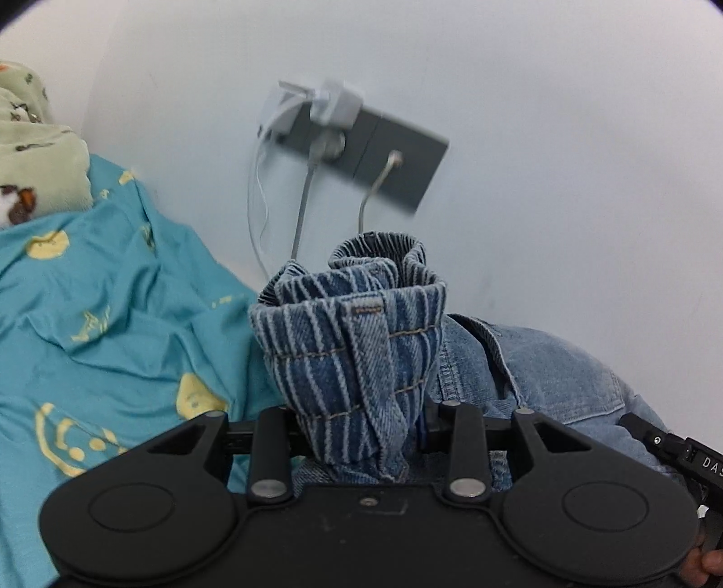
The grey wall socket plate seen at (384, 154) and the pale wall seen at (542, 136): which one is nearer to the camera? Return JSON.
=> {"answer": "pale wall"}
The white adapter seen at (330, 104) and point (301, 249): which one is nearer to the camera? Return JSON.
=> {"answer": "white adapter seen at (330, 104)"}
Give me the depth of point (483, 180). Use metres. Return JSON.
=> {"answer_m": 0.295}
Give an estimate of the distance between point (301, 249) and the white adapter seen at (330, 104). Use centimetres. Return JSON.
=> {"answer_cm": 17.8}
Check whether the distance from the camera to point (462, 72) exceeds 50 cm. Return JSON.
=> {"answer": false}
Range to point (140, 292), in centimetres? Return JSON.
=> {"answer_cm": 26.0}
